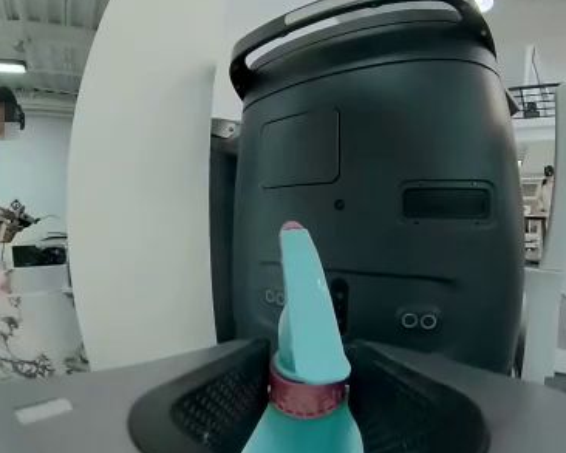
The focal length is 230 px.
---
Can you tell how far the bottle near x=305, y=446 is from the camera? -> 7.9 cm
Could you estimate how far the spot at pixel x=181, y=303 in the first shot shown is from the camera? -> 40.2 cm
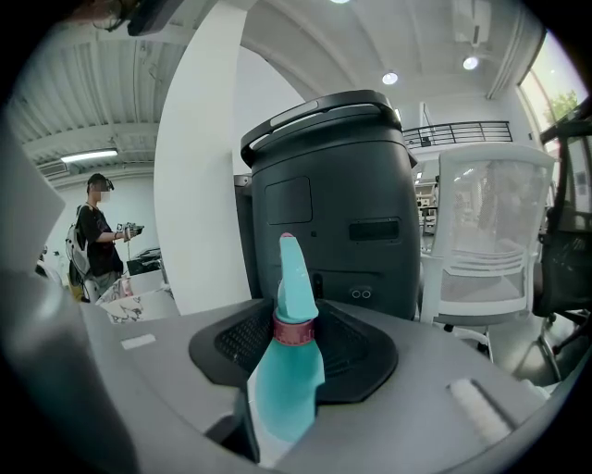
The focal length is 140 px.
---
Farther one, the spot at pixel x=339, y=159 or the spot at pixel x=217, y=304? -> the spot at pixel x=217, y=304
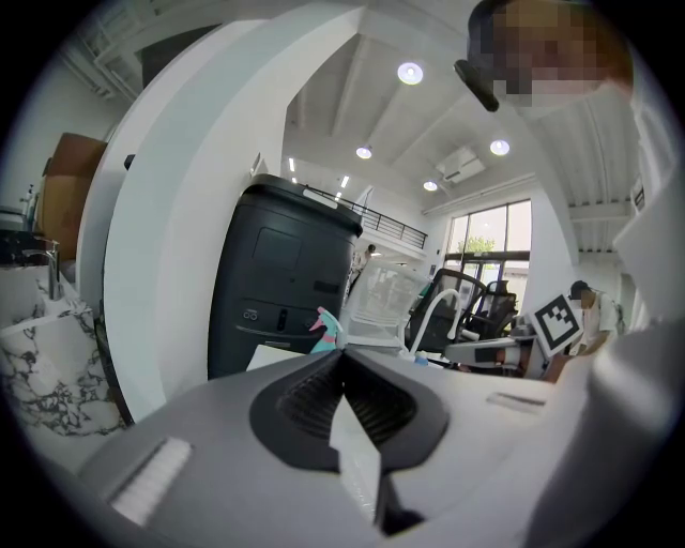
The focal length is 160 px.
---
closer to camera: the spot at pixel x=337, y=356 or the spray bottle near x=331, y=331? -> the spot at pixel x=337, y=356
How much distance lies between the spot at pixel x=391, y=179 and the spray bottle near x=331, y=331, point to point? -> 674.2 cm
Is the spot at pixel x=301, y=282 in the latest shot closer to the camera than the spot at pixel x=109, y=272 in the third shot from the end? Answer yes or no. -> no
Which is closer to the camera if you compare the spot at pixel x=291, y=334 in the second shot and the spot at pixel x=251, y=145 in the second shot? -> the spot at pixel x=291, y=334 in the second shot
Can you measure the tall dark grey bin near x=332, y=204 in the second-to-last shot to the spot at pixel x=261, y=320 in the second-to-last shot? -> 29.8 cm
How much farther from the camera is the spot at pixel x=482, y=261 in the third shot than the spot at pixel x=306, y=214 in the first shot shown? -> 403.1 cm
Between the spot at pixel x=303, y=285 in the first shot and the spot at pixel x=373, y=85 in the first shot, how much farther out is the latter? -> 20.4 cm
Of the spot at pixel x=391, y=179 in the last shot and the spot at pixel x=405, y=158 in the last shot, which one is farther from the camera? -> the spot at pixel x=391, y=179 in the last shot
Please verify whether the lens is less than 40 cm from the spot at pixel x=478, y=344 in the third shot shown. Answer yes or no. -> yes
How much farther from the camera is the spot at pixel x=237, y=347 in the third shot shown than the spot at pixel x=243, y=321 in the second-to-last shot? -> 42.5 cm
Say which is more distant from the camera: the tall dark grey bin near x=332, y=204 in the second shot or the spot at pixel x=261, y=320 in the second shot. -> the tall dark grey bin near x=332, y=204 in the second shot
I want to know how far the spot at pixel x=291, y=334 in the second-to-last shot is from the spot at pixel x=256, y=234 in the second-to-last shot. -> 42.3 cm
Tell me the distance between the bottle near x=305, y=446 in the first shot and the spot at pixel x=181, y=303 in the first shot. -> 37.9 cm
